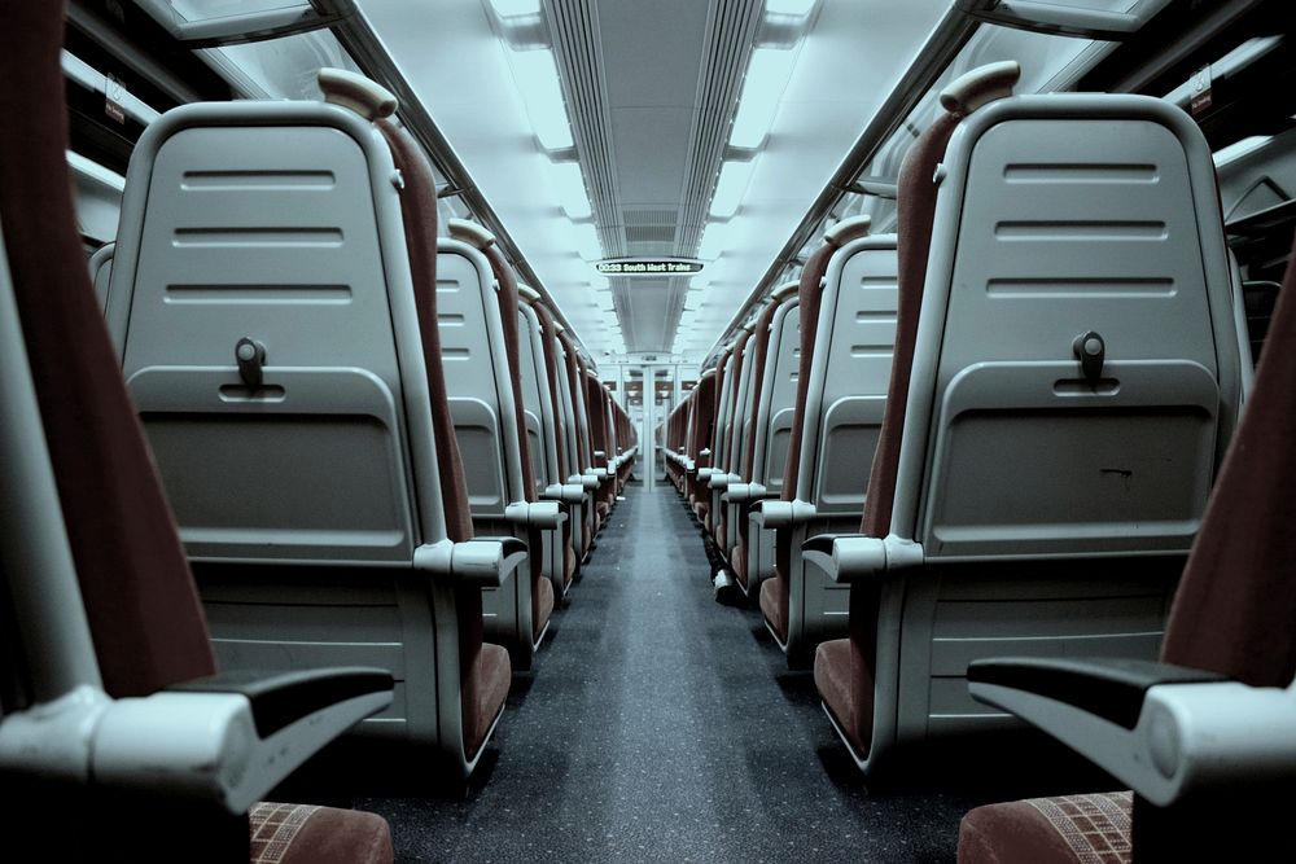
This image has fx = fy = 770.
Which of these two is further from the camera: the spot at pixel (123, 658), the grey plastic panel at (1027, 328)? Use a full sentence.
Given the spot at pixel (123, 658) and the grey plastic panel at (1027, 328), the farther one from the lens is the grey plastic panel at (1027, 328).

I need to know if the seat back at (305, 398) is closer than 300 cm to the camera.
Yes.

Camera distance of the spot at pixel (406, 720) (cm)? Use a full sentence.
The estimated depth of the spot at pixel (406, 720) from the camera is 129 cm.

I want to know how far the grey plastic panel at (1027, 328) is from the seat back at (305, 398). (in cm) Reply in plain English.
Straight-line distance, the grey plastic panel at (1027, 328) to the seat back at (305, 398): 110 cm.

